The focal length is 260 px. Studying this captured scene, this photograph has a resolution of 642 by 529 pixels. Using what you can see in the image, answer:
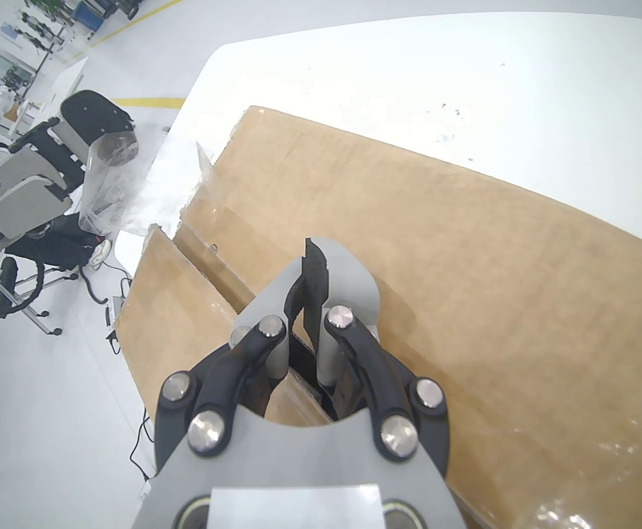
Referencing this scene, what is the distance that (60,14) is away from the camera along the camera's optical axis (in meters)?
3.793

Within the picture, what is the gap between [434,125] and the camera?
0.299 m

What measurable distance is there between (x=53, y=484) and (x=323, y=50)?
9.692 feet

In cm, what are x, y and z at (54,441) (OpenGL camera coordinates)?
(-193.6, -130.1, -162.0)

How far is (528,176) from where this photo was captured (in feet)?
0.800

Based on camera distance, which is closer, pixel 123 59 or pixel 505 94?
pixel 505 94

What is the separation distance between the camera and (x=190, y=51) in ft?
6.559

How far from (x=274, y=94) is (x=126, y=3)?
534.9 cm

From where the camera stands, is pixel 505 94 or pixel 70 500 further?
pixel 70 500

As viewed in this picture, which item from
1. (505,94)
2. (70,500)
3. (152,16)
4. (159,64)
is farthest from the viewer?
(152,16)

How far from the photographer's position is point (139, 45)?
2.650 m

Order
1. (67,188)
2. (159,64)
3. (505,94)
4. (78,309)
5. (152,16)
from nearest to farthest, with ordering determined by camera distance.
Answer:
1. (67,188)
2. (505,94)
3. (78,309)
4. (159,64)
5. (152,16)

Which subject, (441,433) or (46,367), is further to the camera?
(46,367)

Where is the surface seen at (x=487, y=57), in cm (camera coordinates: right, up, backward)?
(20.1, 25.0, -28.4)

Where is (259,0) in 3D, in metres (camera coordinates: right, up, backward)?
(-0.461, 2.010, -1.723)

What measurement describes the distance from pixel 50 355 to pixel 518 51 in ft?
10.263

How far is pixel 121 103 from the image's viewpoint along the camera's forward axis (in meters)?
2.377

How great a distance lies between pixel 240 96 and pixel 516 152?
0.503 metres

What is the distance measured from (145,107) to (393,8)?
2178mm

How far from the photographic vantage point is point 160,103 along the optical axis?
6.490 ft

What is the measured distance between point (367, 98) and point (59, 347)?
9.119ft

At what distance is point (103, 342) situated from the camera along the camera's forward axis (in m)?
1.579

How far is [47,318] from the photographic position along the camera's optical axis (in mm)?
2059
